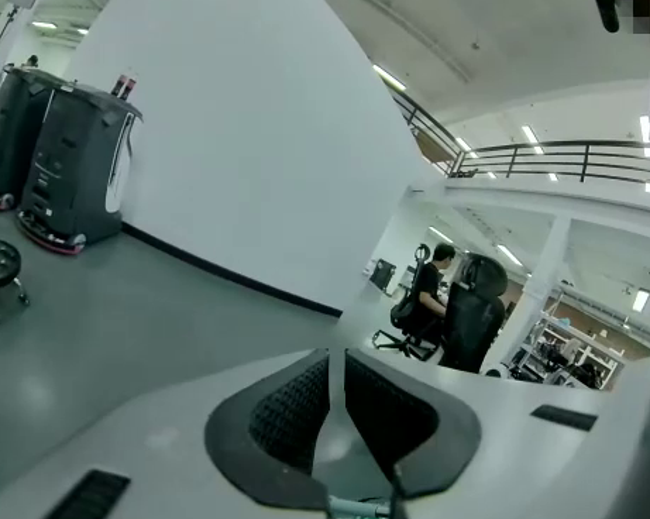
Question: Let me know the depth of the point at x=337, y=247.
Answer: 2.21 m

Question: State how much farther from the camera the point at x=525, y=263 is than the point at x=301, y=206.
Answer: 2.30 m

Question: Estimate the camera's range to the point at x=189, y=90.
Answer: 1.34 m

